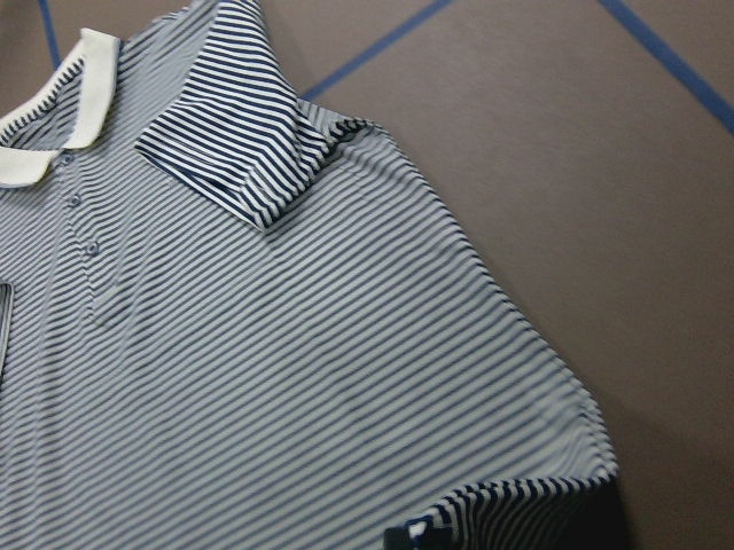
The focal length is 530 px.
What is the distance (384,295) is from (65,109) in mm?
377

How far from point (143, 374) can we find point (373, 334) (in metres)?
0.170

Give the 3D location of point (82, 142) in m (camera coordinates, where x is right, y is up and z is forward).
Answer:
(-0.247, 0.113, 0.458)

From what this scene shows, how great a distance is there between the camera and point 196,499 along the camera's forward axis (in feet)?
1.041

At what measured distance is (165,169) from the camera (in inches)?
16.14

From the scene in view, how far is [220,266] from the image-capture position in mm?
370

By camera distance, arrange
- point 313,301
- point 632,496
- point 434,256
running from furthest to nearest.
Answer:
1. point 313,301
2. point 434,256
3. point 632,496

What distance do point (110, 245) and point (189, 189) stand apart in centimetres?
8.0

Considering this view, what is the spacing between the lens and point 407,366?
0.961ft

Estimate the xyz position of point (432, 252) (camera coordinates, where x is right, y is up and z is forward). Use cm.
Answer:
(3.7, 1.2, 30.8)

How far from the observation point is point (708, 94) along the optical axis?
0.932ft

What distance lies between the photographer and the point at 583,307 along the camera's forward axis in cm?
27.4

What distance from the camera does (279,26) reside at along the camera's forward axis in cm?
42.0

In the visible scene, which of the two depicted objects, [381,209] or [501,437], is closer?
[501,437]

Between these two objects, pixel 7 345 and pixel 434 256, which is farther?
pixel 7 345

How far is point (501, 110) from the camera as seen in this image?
12.79 inches

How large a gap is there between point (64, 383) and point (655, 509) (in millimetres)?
383

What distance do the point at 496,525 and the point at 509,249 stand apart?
0.153 m

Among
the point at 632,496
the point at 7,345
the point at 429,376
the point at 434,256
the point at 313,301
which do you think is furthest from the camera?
the point at 7,345

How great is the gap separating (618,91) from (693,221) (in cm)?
8.8

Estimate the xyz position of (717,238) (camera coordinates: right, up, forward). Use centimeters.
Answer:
(17.3, 1.7, 26.2)

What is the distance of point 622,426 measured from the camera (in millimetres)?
251

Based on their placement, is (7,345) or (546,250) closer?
(546,250)
